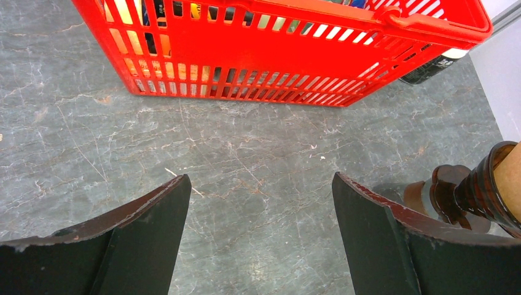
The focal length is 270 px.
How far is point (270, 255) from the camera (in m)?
0.379
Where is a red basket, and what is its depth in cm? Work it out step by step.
Position in the image: (241, 58)
Opposite edges: (105, 53), (441, 53)
Size in pixels = 441 - 105 = 336 px
True size ≈ 40.3 cm
Distance from the camera = focal length * true size / size in pixels = 270 * 40.3 / 336 = 32.4 cm
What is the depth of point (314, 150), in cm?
46.0
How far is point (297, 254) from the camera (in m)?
0.392
